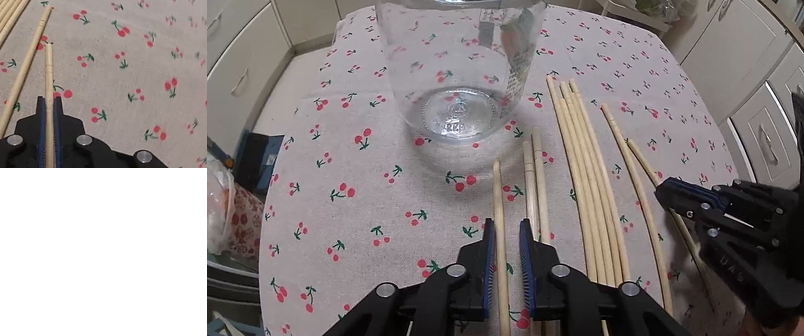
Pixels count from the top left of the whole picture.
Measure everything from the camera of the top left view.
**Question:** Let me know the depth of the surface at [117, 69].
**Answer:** It's 6.0 in away.

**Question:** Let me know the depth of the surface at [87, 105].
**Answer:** It's 5.4 in away.

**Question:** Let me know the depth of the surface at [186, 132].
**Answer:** It's 5.8 in away.

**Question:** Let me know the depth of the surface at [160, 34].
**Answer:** It's 7.0 in away.

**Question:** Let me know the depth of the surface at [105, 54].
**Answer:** It's 6.1 in away.

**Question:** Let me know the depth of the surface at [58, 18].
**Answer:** It's 6.2 in away.

